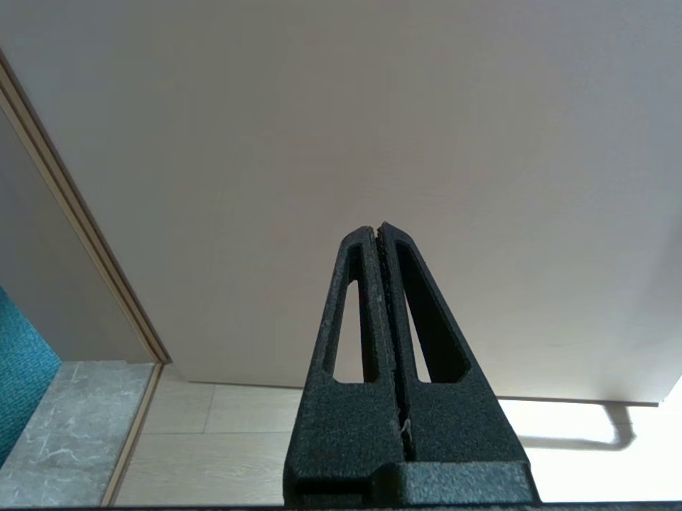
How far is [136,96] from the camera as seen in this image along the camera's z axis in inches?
22.33

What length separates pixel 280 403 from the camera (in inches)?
36.89

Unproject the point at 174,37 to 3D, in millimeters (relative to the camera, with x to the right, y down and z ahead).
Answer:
(-188, -244, 516)

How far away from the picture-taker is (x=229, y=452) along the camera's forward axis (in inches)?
34.20

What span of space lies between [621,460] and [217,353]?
29.90 inches

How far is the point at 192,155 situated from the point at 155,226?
15.6cm

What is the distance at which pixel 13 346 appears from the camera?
3.647ft

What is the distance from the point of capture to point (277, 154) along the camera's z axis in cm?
60.0

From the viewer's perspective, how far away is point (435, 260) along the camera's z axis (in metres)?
0.685

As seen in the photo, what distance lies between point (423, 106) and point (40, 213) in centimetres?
63.4

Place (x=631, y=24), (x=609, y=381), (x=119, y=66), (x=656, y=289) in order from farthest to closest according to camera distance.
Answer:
(x=609, y=381)
(x=656, y=289)
(x=119, y=66)
(x=631, y=24)

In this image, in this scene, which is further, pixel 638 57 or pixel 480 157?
pixel 480 157

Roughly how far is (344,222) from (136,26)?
0.345 metres

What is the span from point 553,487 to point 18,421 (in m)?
1.065

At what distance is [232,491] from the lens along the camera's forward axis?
0.814 m

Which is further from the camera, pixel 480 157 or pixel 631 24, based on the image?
pixel 480 157

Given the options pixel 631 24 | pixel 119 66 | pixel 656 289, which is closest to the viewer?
pixel 631 24

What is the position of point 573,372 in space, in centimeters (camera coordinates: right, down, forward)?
(41.3, 21.0, 82.4)

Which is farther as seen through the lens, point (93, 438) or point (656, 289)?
point (93, 438)

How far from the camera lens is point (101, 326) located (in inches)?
37.16

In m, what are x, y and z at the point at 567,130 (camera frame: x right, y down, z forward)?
(0.259, -0.144, 0.537)

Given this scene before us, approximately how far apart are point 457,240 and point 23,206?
689 millimetres

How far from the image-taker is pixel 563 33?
471mm
